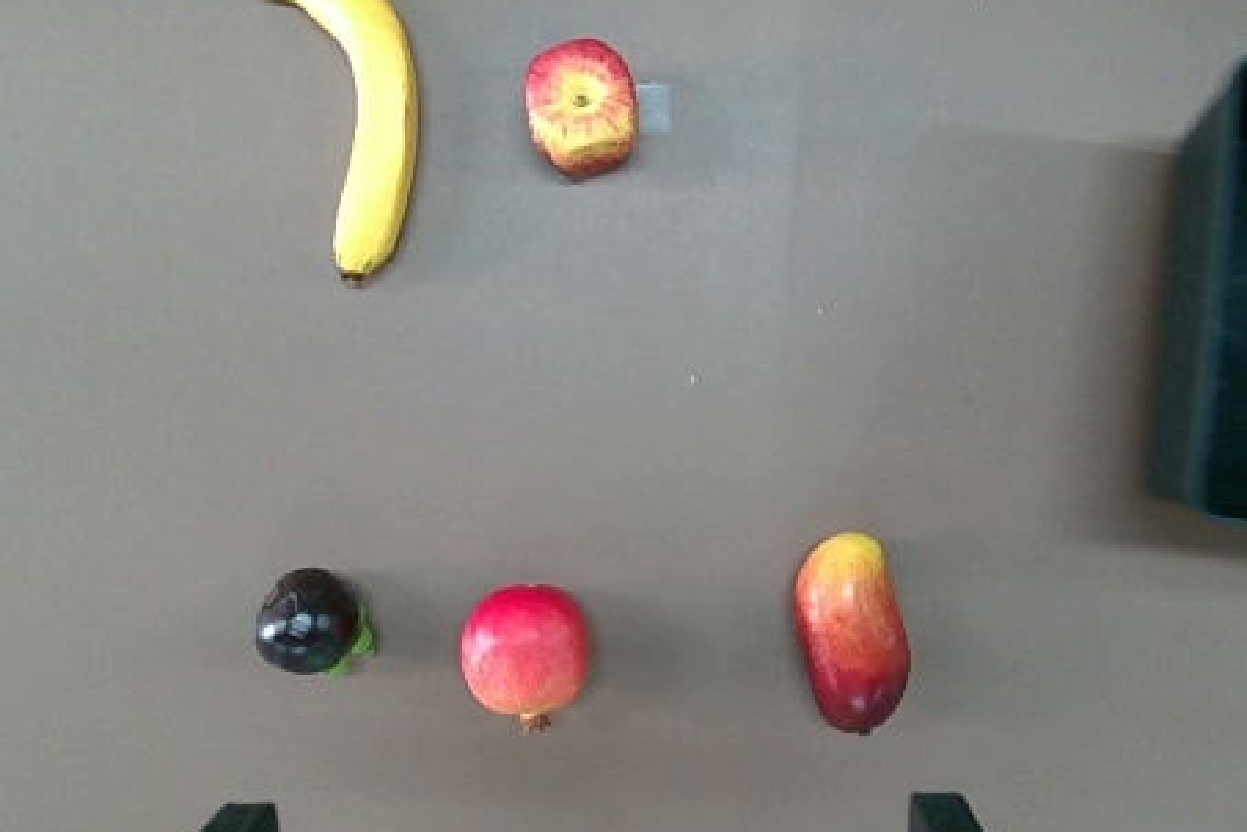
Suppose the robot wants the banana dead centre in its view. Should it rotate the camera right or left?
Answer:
Left.
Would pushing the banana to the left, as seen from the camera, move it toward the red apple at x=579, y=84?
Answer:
No.
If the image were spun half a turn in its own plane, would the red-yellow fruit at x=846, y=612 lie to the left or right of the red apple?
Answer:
Left.
